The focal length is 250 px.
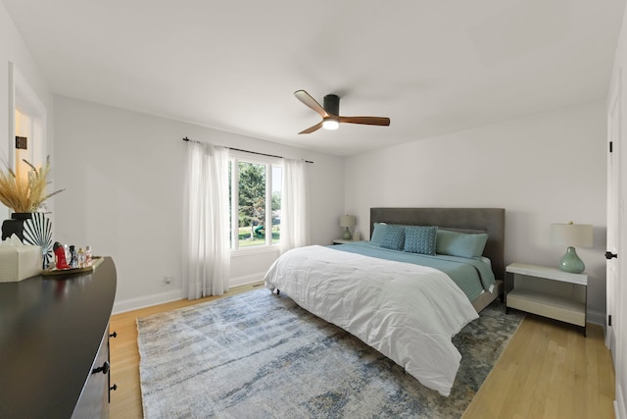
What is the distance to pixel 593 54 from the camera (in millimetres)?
1959

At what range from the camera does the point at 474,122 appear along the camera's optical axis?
11.3 feet

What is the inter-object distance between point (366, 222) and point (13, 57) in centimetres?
489

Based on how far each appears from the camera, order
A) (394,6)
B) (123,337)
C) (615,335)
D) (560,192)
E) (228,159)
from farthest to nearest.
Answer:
(228,159) → (560,192) → (123,337) → (615,335) → (394,6)

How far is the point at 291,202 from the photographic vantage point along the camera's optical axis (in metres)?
4.69

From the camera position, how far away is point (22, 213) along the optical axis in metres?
1.28

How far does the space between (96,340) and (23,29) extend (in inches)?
93.9

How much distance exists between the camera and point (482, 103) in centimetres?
285

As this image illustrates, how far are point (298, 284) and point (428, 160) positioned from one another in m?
2.96

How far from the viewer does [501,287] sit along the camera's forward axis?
335 centimetres

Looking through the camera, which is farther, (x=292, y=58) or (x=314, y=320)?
(x=314, y=320)

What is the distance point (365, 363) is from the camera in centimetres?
209

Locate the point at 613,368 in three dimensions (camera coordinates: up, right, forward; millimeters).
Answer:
(-1257, 2379, 2018)

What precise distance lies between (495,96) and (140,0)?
10.4ft

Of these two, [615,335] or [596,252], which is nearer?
[615,335]

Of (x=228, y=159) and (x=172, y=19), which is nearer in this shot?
(x=172, y=19)

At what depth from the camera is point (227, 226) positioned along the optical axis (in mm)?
3861

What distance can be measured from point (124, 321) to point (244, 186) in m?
2.35

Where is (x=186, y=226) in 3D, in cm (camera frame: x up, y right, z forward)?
(-23, -176, 353)

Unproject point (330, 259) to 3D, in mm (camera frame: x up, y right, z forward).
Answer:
(-575, 197, 2932)

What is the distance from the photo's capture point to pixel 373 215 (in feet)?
16.3

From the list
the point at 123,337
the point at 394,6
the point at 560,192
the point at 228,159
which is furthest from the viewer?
the point at 228,159

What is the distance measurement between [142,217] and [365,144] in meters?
3.64
